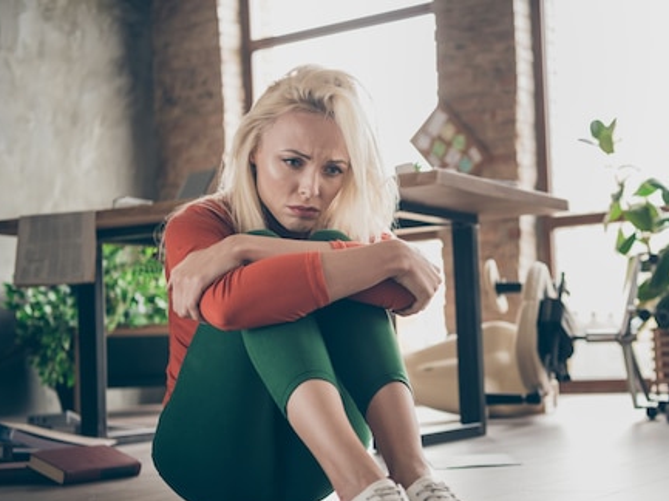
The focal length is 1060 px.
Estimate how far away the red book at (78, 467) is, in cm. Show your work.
Opposite edges: (31, 469), (137, 459)
Real size: about 25.8 cm
Size in the image = sqrt((137 - 31)^2 + (469 - 459)^2) = 106 px
Distance from the camera = focal length * real size / size in the image = 1060 * 25.8 / 106 = 258.0 cm
